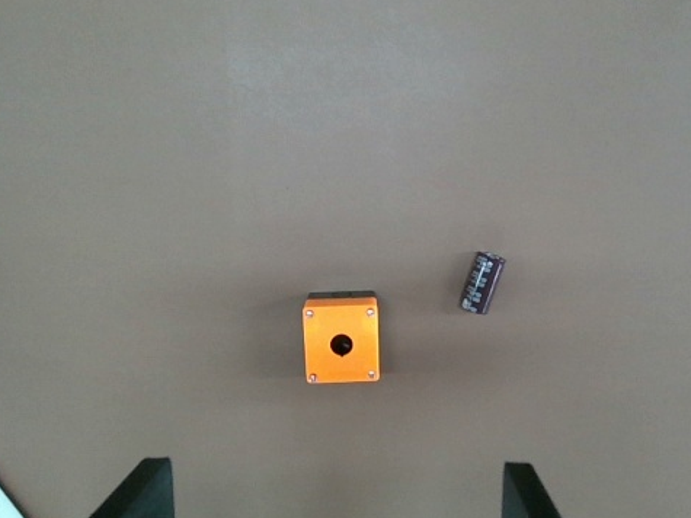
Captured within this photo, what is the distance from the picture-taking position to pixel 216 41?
22.03 inches

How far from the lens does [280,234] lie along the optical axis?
592mm

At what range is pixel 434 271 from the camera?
1.948 feet

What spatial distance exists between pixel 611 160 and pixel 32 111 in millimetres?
587

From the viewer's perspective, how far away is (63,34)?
0.56m

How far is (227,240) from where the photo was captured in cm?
59.4

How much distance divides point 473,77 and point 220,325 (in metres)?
0.37

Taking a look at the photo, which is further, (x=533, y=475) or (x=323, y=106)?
(x=323, y=106)

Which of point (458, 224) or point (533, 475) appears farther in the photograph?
point (458, 224)

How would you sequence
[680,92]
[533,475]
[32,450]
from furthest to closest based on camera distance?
[32,450] → [680,92] → [533,475]

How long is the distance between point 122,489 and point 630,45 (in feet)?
1.96

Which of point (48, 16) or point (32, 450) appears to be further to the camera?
point (32, 450)

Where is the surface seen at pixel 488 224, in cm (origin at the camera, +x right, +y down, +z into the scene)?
(15.0, -3.6, 58.4)

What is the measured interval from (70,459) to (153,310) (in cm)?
20.3

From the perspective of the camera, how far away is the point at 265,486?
644 millimetres

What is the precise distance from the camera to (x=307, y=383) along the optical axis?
62.0 cm

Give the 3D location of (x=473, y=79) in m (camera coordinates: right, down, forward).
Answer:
(0.128, -0.179, 0.558)

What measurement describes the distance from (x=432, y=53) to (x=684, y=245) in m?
0.34

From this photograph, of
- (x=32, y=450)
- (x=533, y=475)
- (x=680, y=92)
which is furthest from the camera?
(x=32, y=450)

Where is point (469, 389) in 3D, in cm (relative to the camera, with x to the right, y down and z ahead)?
(13.8, 14.5, 61.6)

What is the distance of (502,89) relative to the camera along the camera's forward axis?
55.9 centimetres

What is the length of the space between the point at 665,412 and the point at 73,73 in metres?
0.73

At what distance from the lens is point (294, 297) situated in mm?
603
